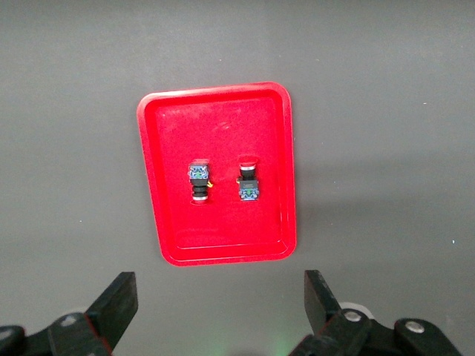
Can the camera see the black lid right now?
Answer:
No.
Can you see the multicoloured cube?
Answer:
No.
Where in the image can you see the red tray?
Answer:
(223, 133)
